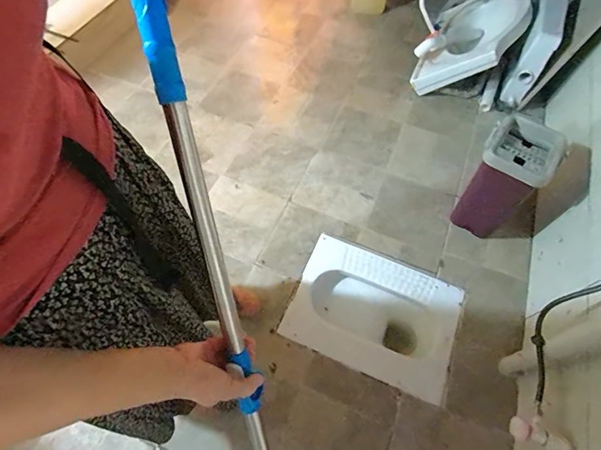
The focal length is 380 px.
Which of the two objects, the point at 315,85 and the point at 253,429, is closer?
the point at 253,429

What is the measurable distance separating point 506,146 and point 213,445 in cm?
116.4

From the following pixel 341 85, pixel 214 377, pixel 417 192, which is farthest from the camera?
pixel 341 85

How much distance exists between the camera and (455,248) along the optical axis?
4.402ft

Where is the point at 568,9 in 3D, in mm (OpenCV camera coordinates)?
(1031, -830, 1458)

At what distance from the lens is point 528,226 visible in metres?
1.290

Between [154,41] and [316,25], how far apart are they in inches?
75.54

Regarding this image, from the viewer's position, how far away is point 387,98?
1697mm

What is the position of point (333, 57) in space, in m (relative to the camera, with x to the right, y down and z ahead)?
(0.162, -0.824, 1.863)

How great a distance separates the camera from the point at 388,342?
124.6cm

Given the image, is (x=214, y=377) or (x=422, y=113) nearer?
(x=214, y=377)

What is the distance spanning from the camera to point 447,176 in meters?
1.494

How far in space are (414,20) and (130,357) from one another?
1881 mm

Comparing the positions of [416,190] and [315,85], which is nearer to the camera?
[416,190]

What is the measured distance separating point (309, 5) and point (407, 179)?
50.68 inches

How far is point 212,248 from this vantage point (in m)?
0.452

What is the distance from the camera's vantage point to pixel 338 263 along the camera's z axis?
50.75 inches

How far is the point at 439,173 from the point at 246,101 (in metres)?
0.886

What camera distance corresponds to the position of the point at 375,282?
1.256 m

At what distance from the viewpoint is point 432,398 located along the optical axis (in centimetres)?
107.4

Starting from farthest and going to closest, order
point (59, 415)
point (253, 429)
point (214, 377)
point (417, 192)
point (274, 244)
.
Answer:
1. point (417, 192)
2. point (274, 244)
3. point (253, 429)
4. point (214, 377)
5. point (59, 415)

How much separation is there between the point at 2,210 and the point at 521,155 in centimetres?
121.1

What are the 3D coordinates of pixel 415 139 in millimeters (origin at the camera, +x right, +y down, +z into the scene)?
(485, -359, 1595)
